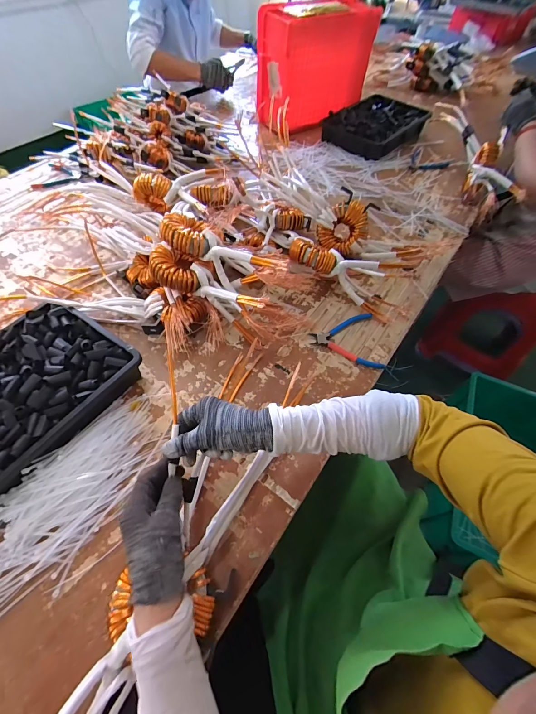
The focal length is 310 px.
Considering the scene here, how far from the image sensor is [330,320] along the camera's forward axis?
65.5 centimetres

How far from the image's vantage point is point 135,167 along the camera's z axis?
851 millimetres

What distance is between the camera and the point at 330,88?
3.496 ft

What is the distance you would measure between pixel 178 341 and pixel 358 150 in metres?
0.894

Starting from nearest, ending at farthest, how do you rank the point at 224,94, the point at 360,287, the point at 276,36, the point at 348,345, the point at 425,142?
the point at 348,345, the point at 360,287, the point at 276,36, the point at 425,142, the point at 224,94

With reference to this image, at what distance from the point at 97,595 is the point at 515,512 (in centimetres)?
47.6

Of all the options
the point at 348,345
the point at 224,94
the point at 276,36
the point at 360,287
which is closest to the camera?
the point at 348,345

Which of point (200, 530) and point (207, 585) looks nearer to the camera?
point (207, 585)

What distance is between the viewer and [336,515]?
0.574 m

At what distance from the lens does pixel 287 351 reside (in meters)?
0.606

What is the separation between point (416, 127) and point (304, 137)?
379 millimetres

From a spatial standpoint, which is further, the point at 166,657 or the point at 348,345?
the point at 348,345

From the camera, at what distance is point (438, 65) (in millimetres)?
1281

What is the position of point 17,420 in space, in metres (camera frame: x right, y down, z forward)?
(-0.359, 0.091, 0.447)

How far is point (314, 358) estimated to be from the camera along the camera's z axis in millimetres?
598

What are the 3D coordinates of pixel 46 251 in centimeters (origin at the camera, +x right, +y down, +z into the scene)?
(-53.9, -25.7, 75.6)

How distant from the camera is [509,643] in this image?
23.5 cm

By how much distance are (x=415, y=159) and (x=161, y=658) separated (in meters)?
1.319

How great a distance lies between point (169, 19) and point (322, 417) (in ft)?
5.134

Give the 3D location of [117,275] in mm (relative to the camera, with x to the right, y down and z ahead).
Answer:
(-334, -181, 693)

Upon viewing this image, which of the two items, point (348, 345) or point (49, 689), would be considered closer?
point (49, 689)

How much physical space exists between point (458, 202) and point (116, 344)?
0.964 metres

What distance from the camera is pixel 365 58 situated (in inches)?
41.58
